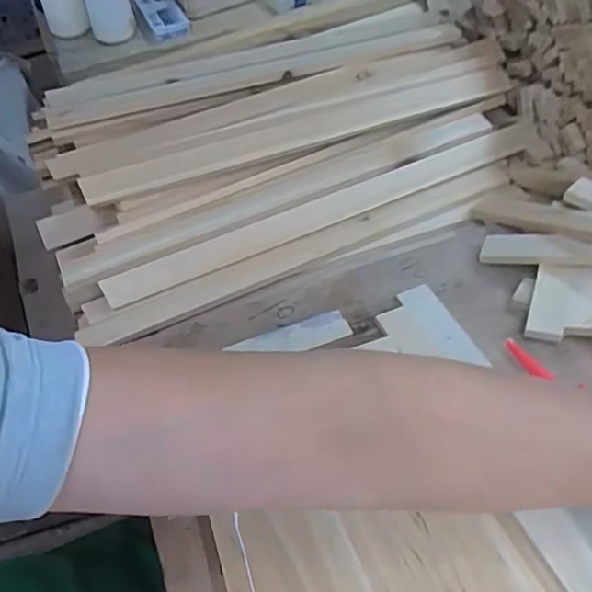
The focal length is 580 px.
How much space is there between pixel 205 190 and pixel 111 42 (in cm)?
47.9

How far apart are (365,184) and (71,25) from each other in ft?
2.085

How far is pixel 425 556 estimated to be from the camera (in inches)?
13.98

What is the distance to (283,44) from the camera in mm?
705

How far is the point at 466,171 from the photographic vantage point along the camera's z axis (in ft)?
2.044

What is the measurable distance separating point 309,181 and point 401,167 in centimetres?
9.5

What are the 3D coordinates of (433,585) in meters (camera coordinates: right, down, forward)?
(0.087, 0.183, 0.344)

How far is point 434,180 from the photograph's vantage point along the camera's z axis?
24.18 inches

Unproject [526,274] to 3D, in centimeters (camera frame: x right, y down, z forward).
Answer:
(19.8, -1.5, 51.4)

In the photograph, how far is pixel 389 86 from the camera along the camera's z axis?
0.642m

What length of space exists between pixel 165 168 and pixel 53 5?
540mm

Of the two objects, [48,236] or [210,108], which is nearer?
[48,236]

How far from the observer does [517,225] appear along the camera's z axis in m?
0.548

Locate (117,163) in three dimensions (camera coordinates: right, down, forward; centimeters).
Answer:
(-17.2, -12.2, 58.1)

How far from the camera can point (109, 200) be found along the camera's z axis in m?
0.560

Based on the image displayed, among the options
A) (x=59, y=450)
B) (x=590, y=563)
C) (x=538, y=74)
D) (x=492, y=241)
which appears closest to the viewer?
(x=59, y=450)

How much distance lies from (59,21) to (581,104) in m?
0.770

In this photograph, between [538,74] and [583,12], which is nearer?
[583,12]

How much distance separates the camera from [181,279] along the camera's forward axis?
0.550 meters

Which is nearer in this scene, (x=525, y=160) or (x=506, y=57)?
(x=525, y=160)

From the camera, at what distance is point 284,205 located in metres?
0.577

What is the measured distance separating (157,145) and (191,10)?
44.7 cm

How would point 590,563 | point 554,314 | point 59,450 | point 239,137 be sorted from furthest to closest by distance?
point 239,137, point 554,314, point 590,563, point 59,450
